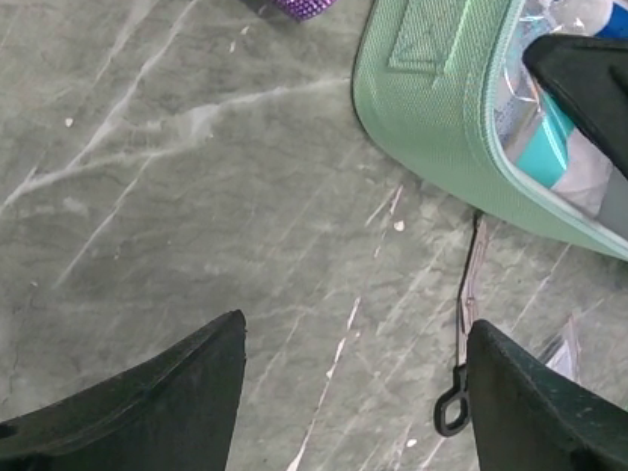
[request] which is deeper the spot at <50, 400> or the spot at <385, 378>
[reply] The spot at <385, 378>
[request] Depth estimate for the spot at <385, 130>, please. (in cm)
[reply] Approximately 26.4 centimeters
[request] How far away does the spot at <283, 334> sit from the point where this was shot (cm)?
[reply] Approximately 28.4 centimeters
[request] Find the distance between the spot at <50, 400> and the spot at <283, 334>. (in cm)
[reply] Approximately 10.1 centimeters
